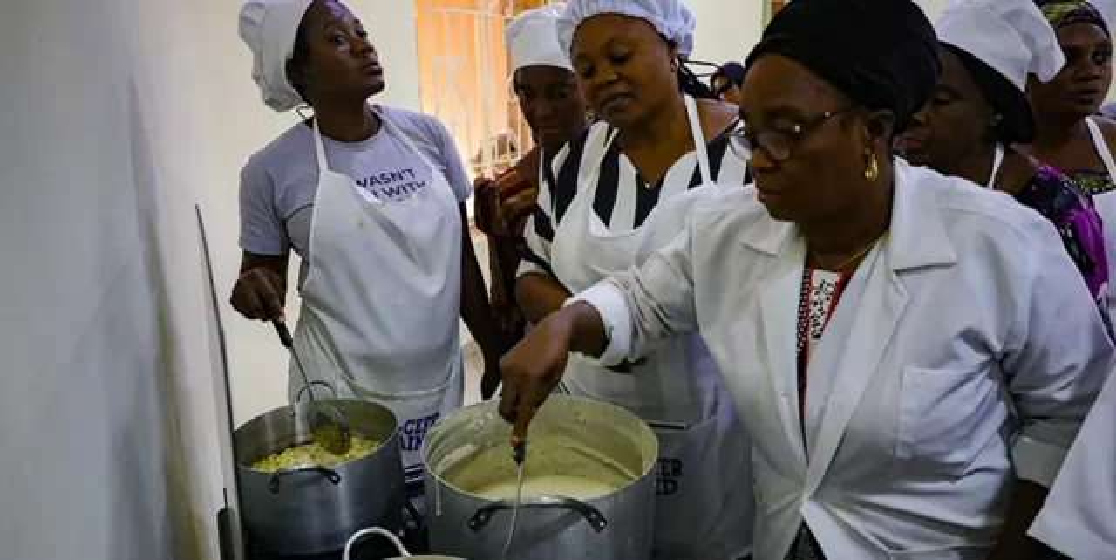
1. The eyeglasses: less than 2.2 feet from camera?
no
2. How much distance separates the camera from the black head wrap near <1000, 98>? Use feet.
about 5.6 feet
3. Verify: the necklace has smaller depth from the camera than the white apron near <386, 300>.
yes
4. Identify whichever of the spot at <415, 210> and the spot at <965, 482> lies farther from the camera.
the spot at <415, 210>
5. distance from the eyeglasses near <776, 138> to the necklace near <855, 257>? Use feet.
about 0.6 feet
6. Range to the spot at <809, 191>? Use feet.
about 4.4 feet
